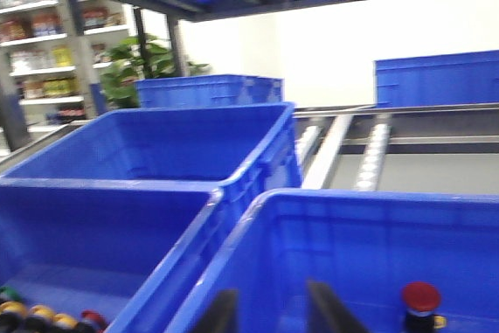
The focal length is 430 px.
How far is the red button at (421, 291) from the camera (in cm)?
47.3
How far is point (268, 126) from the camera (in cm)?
83.5
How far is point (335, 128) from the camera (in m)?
1.079
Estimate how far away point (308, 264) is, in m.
0.541
